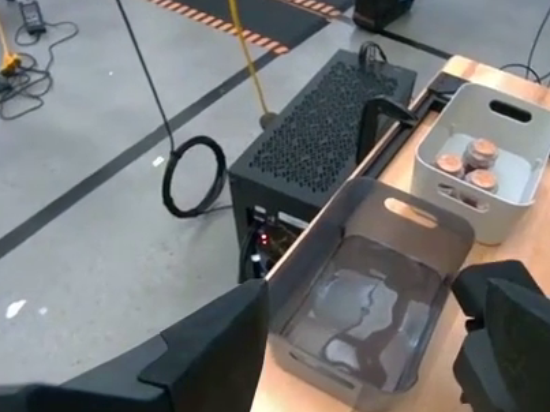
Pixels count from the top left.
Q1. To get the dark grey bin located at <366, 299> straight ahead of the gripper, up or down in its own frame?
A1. down

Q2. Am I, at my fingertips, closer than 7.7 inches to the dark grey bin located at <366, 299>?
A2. no

